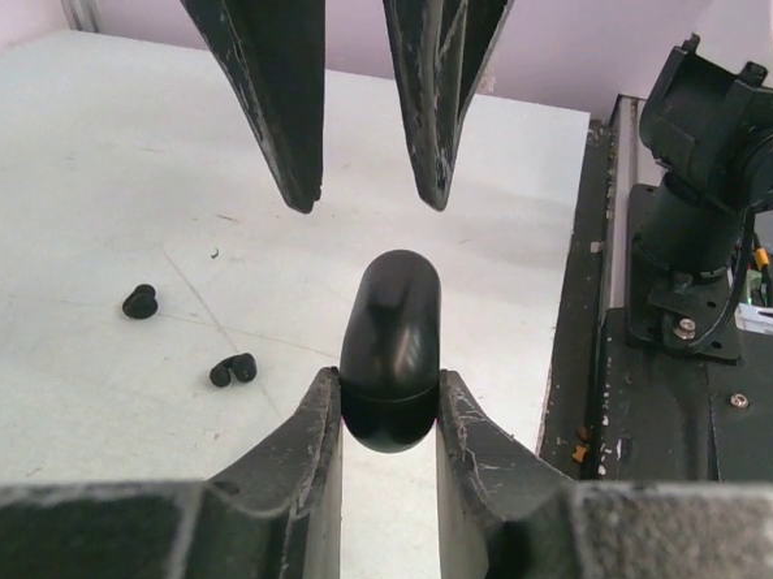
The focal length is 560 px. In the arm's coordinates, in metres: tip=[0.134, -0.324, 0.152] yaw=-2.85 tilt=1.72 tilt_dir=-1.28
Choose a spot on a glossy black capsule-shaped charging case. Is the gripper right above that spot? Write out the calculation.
Glossy black capsule-shaped charging case: at (392, 341)
Where the gripper would land: (398, 379)
Offset right in the picture ≈ -0.003 m
Offset up in the picture ≈ -0.005 m, ignoring height (the point only appears above the landing spot because of the viewpoint)
Picture right, in the arm's axes = (cos(yaw), sin(yaw)) = (cos(-2.85), sin(-2.85)) = (-0.958, -0.287)
Picture up, in the arm's axes = (-sin(yaw), cos(yaw)) = (0.287, -0.958)
Move = offset right * picture right + offset up * picture up = -0.003 * (-0.958, -0.287) + (-0.005) * (0.287, -0.958) = (0.001, 0.006) m
Target = tip + move = (0.134, -0.324) + (0.001, 0.006) = (0.135, -0.318) m
Distance to move = sqrt(0.001^2 + 0.006^2) = 0.006 m
Lined up (within 0.02 m)? 0.006 < 0.02, so yes
